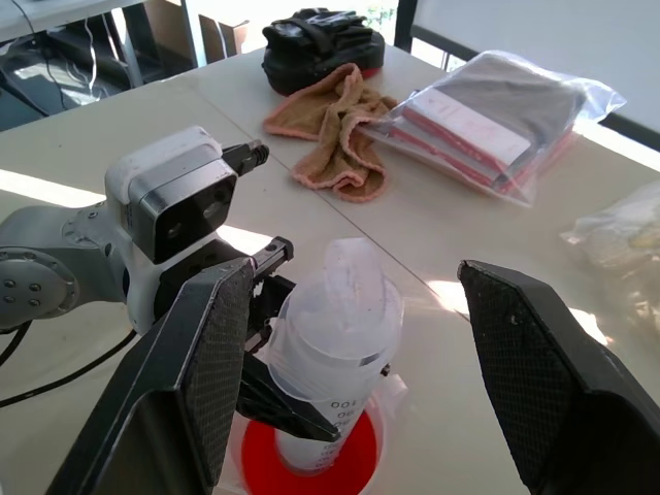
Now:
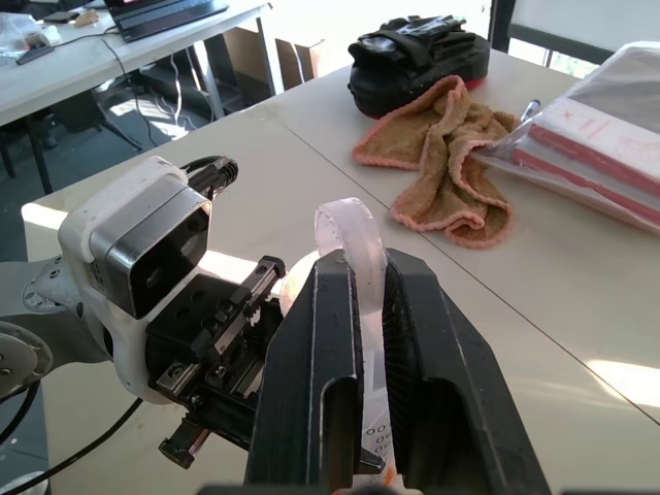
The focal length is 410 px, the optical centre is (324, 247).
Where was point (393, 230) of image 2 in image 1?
[292, 187]
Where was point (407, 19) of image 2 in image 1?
[317, 10]
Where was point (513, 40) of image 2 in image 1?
[414, 39]
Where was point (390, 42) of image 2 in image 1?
[299, 29]
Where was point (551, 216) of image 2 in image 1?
[416, 179]
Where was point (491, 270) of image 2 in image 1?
[366, 218]
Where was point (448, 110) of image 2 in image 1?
[345, 92]
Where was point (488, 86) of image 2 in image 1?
[383, 75]
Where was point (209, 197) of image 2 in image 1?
moved
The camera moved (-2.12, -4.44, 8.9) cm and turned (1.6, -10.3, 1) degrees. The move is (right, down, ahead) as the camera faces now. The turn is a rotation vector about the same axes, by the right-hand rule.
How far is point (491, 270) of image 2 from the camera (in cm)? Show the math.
Match in image 1: (366, 218)
Lens distortion: small
Corrected for the turn = (366, 218) rotated by (-1.6, 10.3, -1) degrees = (442, 227)
Parallax in x = 442 - 491 = -49 px
Pixels from centre = 442 - 324 = 118 px
Depth = (focal length * move right - pixels from centre * move ahead) / parallax = (410 * (-2.12) - 118 * 8.9) / (-49) = (-869.2 - 1050.2) / (-49) = -1919.4 / (-49) = 39.2 cm
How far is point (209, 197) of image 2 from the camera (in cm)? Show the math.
Match in image 1: it moved, so can't triangulate
Estimated depth ~ 17.1 cm
